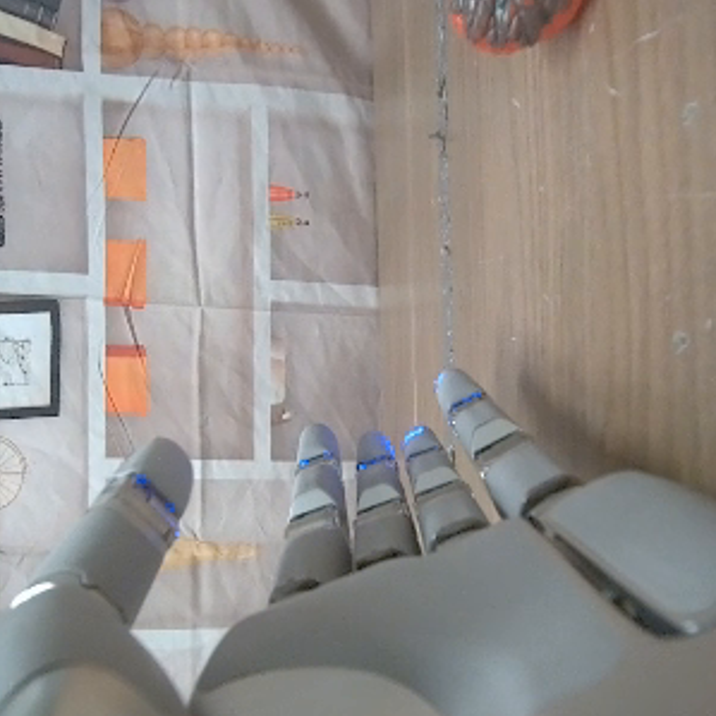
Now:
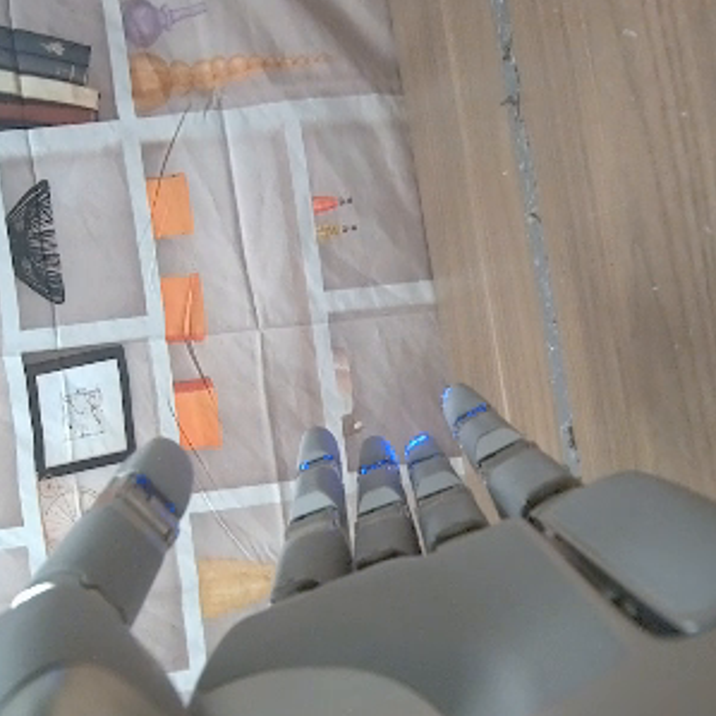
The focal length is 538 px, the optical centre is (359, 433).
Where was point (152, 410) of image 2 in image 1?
[81, 370]
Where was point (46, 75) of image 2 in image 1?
[12, 11]
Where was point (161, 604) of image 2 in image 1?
hidden
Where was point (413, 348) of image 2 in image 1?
[349, 349]
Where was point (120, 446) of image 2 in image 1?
[44, 401]
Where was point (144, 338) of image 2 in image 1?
[82, 297]
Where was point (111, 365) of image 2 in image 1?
[44, 317]
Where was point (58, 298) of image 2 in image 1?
out of view
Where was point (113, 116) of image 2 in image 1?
[78, 67]
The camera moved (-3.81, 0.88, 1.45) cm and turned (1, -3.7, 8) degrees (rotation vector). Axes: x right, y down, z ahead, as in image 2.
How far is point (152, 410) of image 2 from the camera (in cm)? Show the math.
Same point in image 1: (81, 370)
Lens distortion: small
Corrected for the turn = (81, 370) rotated by (-1, 3.7, -8) degrees = (119, 417)
Parallax in x = 119 - 152 = -33 px
Pixels from centre = 119 - 359 = -240 px
Depth = (focal length * move right - pixels from centre * move ahead) / parallax = (538 * (-3.81) - (-240) * 1.45) / (-33) = (-2049.78 - (-348)) / (-33) = -1701.78 / (-33) = 51.6 cm
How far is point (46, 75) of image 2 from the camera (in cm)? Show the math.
Same point in image 1: (12, 11)
Lens distortion: small, but non-square pixels can throw off triangulation
Estimated depth ~ 52.3 cm
